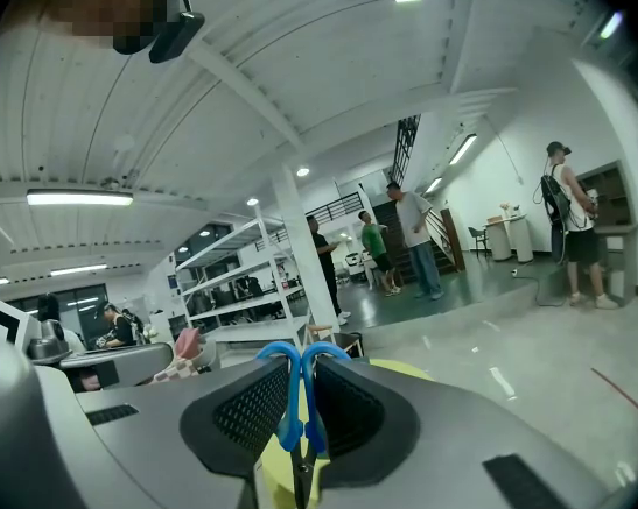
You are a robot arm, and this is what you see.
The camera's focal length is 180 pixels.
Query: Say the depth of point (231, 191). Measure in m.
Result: Its depth is about 2.419 meters.
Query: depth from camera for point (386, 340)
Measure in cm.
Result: 189.5 centimeters or so.
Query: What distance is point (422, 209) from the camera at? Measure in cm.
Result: 221.9 centimeters or so.
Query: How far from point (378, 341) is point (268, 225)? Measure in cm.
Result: Roughly 193.6 centimeters in a straight line.
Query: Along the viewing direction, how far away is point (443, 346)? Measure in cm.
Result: Maybe 149.9 centimeters.
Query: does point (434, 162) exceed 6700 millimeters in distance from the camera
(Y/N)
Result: N.
